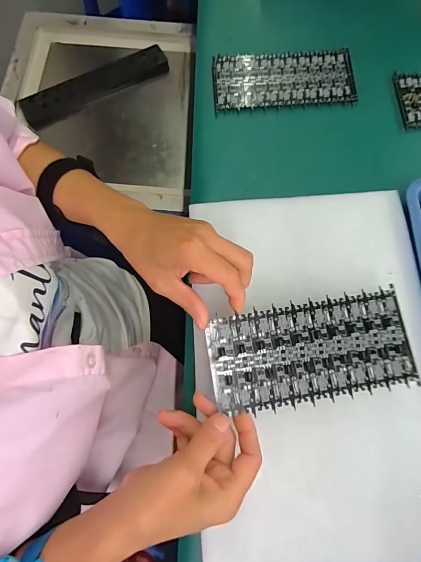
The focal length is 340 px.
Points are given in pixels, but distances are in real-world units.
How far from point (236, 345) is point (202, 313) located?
1.53 inches

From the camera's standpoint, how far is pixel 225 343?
0.277m

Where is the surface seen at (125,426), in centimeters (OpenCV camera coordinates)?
(-9.7, 16.3, 40.1)

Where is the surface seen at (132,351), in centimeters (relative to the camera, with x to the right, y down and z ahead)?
(-9.4, 8.3, 41.4)

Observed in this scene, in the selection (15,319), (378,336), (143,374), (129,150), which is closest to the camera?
(15,319)

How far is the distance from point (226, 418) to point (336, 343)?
10.6 cm

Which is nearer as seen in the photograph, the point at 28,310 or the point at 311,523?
the point at 28,310

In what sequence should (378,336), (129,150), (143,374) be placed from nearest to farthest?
(378,336) → (143,374) → (129,150)

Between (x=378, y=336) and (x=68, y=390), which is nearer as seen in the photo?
(x=68, y=390)

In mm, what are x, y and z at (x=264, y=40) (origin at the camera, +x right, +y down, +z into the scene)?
(89, -397, 531)

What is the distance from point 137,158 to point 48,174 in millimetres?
318

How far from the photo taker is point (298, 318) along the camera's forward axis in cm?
28.4

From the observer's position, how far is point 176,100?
633mm

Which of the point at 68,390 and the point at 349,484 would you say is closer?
the point at 68,390

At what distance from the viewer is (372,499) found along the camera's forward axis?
0.299 m

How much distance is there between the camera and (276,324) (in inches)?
11.11

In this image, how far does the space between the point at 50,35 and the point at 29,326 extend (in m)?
0.718

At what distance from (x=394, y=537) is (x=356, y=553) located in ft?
0.110

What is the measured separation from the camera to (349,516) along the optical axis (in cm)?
29.5

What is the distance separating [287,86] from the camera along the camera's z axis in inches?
15.55

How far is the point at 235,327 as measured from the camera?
27.9 cm

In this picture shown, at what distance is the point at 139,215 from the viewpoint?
279 mm

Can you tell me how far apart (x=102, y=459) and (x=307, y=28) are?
66.7cm
